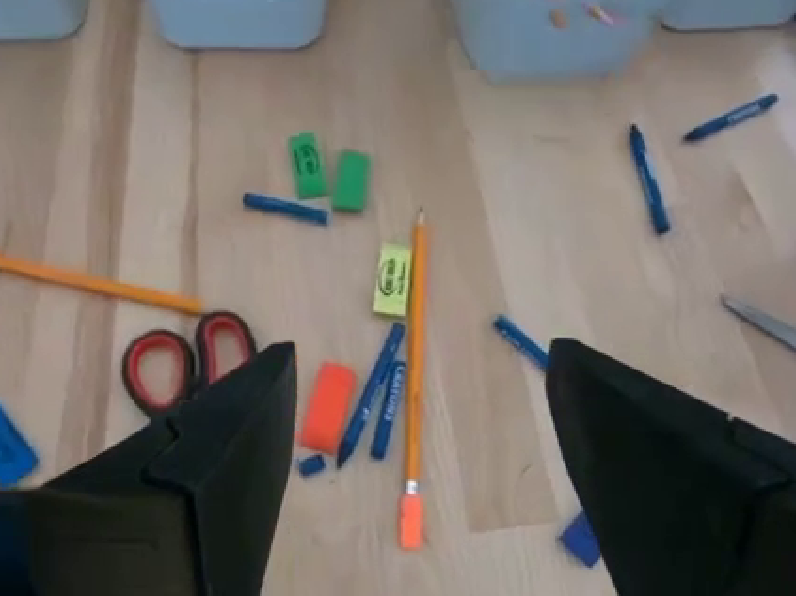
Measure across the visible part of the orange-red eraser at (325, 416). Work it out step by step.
Real size ≈ 4.7 cm
Opposite edges: (316, 450), (340, 365)
Size in the image = √((340 - 316)² + (450 - 365)²) = 88 px
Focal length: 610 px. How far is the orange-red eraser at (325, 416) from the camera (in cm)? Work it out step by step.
Depth = focal length · real size / size in the image = 610 · 4.7 / 88 = 32.6 cm
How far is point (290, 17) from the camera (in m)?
0.430
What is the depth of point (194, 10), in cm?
41.9
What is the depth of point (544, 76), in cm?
46.0
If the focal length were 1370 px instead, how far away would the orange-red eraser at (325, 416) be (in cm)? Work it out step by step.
Depth = focal length · real size / size in the image = 1370 · 4.7 / 88 = 73.2 cm
